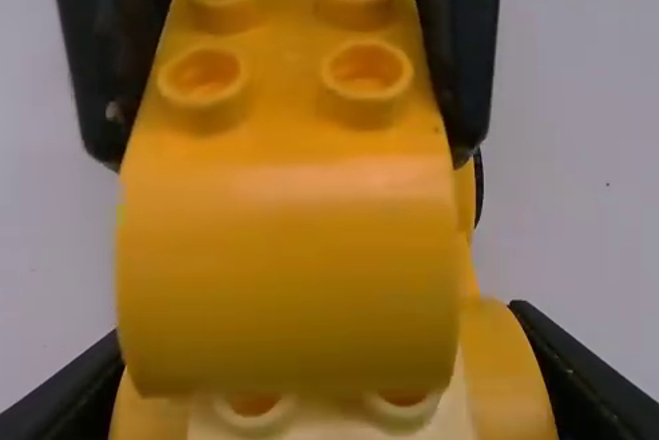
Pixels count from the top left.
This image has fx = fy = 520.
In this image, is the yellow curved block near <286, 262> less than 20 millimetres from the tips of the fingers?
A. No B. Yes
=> A. No
